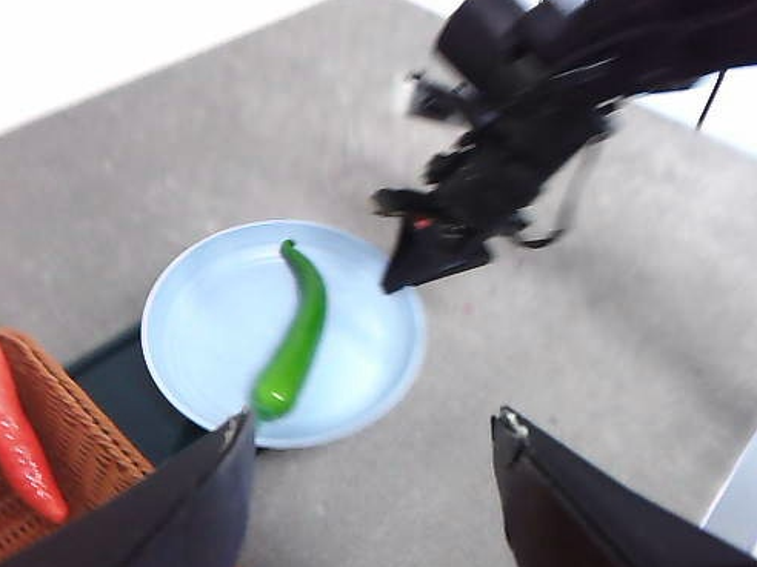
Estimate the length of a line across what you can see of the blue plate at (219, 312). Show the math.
True size ≈ 23.2 cm
Edges: (153, 290), (414, 375)
Size in pixels = sqrt((414 - 153)^2 + (375 - 290)^2) = 274 px
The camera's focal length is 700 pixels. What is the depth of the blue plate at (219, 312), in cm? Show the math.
Distance from the camera = focal length * true size / size in pixels = 700 * 23.2 / 274 = 59.3 cm
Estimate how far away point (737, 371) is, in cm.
62.7
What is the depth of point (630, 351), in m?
0.635
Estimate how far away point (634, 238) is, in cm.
74.3
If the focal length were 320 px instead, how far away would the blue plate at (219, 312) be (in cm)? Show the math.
Distance from the camera = focal length * true size / size in pixels = 320 * 23.2 / 274 = 27.1 cm
